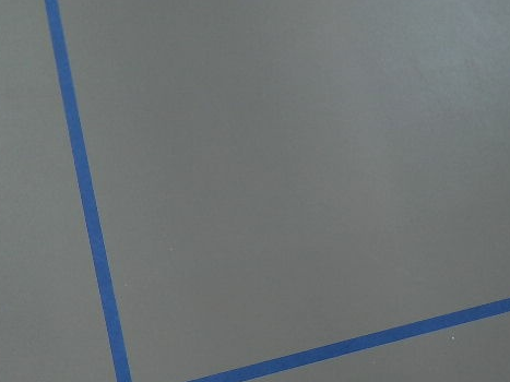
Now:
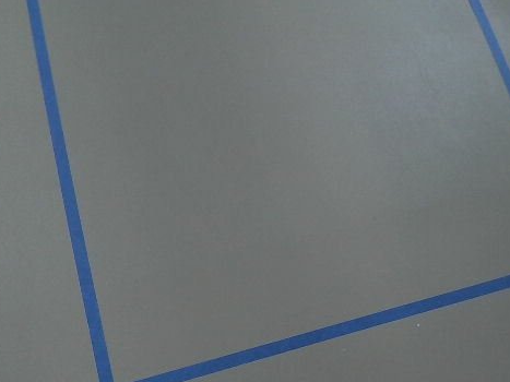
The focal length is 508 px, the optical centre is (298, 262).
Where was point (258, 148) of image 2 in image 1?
[288, 141]
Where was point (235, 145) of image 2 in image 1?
[263, 137]
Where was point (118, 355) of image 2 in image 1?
[138, 361]
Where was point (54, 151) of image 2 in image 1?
[69, 139]
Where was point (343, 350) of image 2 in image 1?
[374, 362]
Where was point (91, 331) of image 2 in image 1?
[110, 335]
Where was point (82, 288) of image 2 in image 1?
[100, 290]
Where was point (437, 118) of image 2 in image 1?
[482, 112]
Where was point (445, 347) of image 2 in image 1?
[480, 362]
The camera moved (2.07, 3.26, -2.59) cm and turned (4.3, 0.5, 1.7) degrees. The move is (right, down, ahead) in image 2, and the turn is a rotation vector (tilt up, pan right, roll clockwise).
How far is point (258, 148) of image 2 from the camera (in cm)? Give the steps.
In image 1: (288, 141)
Lens distortion: small
Corrected for the turn = (288, 141) rotated by (-4.3, -0.5, -1.7) degrees = (281, 181)
Parallax in y = 181 − 148 = 33 px
Pixels from centre = 181 − 262 = -81 px
Depth = (focal length × move down − pixels from centre × move ahead) ÷ parallax = (508 × 3.26 − (-81) × (-2.59)) ÷ 33 = (1656.08 − 209.79) ÷ 33 = 1446.29 ÷ 33 = 43.8 cm
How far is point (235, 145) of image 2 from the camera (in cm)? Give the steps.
In image 1: (263, 137)
Lens distortion: small
Corrected for the turn = (263, 137) rotated by (-4.3, -0.5, -1.7) degrees = (256, 178)
Parallax in y = 178 − 145 = 33 px
Pixels from centre = 178 − 262 = -84 px
Depth = (focal length × move down − pixels from centre × move ahead) ÷ parallax = (508 × 3.26 − (-84) × (-2.59)) ÷ 33 = (1656.08 − 217.56) ÷ 33 = 1438.52 ÷ 33 = 43.6 cm
